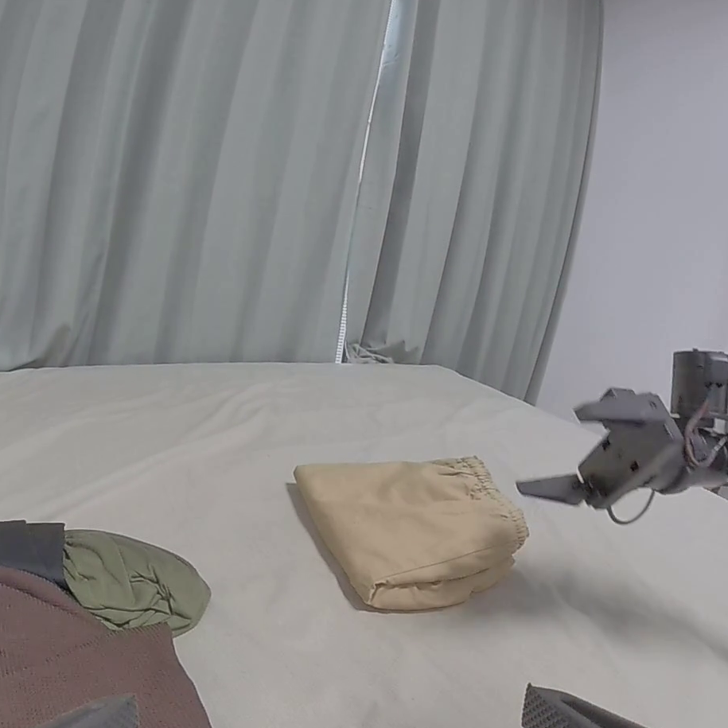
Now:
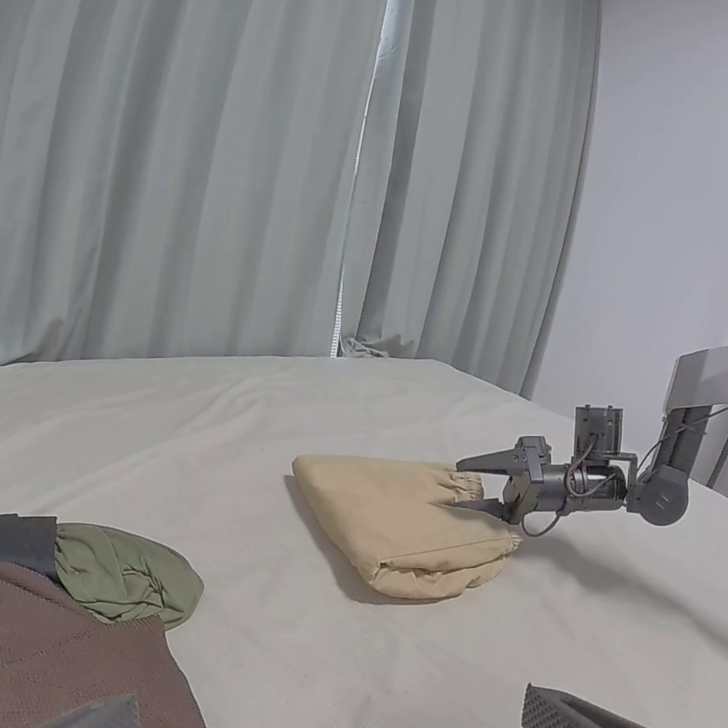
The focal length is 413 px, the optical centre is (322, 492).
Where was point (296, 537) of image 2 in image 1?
[302, 544]
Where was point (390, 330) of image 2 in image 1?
[394, 336]
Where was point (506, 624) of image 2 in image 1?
[511, 631]
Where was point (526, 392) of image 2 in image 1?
[530, 398]
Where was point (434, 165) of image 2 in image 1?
[438, 172]
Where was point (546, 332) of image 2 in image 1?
[550, 338]
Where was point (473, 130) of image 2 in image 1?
[477, 137]
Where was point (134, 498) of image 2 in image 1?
[141, 505]
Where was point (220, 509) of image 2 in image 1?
[227, 516]
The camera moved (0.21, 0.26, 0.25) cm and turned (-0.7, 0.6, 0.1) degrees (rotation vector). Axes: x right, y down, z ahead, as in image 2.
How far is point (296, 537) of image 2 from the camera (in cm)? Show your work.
Same point in image 1: (302, 544)
Lens distortion: small
Corrected for the turn = (302, 544) rotated by (0.7, -0.6, -0.1) degrees = (298, 539)
Shift in x = 298 − 296 = 2 px, too small to triangulate
Depth ≈ 45.7 cm
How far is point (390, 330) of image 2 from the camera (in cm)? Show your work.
Same point in image 1: (394, 336)
Lens distortion: too large to triangulate
Depth ≈ 155.4 cm
